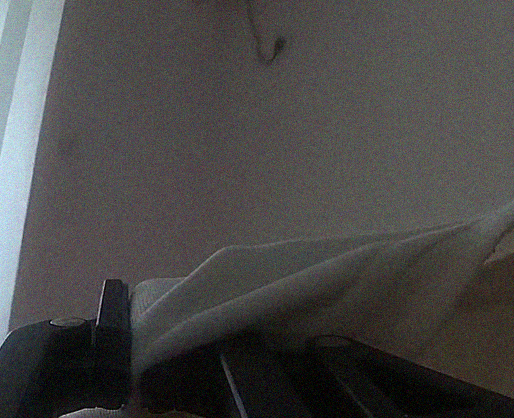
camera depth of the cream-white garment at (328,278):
0.4 ft
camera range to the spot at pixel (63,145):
5.9 ft
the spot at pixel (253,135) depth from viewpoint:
7.3 ft
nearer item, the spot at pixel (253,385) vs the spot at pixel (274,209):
The spot at pixel (253,385)
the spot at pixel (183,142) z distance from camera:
7.1 ft
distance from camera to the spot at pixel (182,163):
7.1 ft
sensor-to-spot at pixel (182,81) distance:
7.2 ft
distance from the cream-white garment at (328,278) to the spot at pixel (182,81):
7.1 ft
